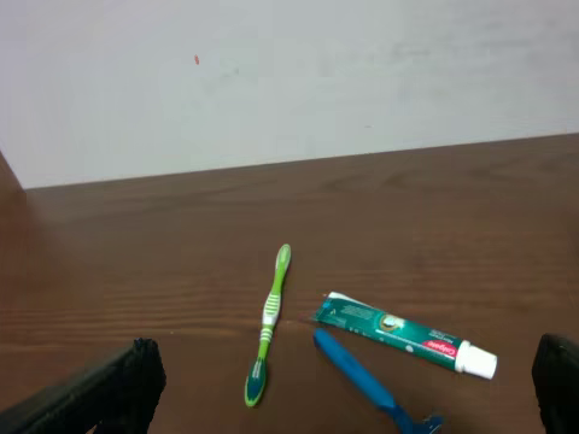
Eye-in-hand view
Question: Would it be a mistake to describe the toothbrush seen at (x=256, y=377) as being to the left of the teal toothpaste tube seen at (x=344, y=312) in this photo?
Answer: no

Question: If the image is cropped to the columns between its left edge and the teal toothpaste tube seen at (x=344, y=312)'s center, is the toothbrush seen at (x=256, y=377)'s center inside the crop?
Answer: yes

